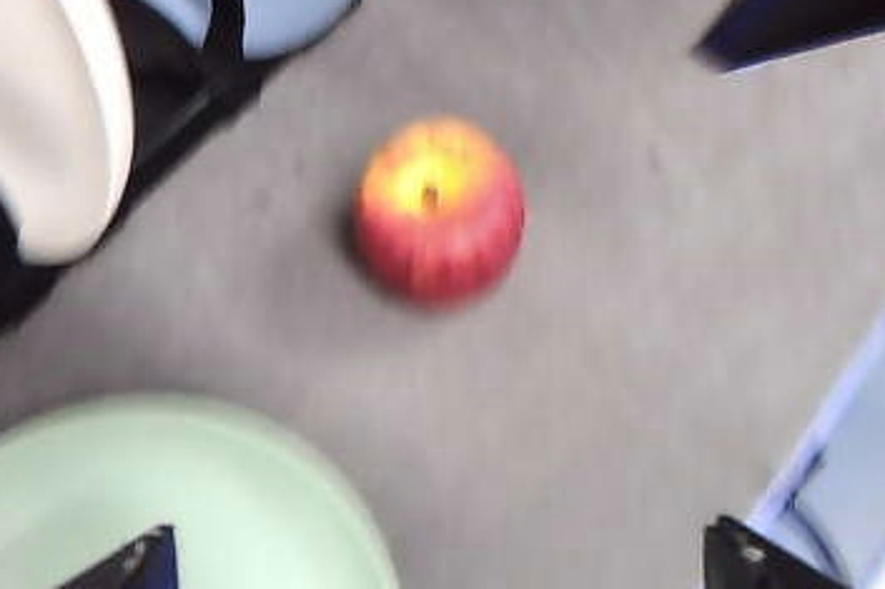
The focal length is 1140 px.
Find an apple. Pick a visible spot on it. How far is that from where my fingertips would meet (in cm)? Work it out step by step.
Where the fingertips would meet: pixel (444, 560), depth ~ 13.3 cm
Apple: pixel (439, 209), depth ~ 44.8 cm
Ahead = object depth - fingertip depth = 44.8 - 13.3 = 31.5 cm
Right of the fingertips ~ -0.2 cm
Down from the fingertips ~ -7.5 cm
Total distance = sqrt(ahead**2 + right**2 + down**2) = sqrt(31.5**2 + (-0.2)**2 + (-7.5)**2) = 32.4 cm
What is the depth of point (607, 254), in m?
0.51
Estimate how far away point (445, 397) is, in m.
0.48
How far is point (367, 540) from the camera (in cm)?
42.9
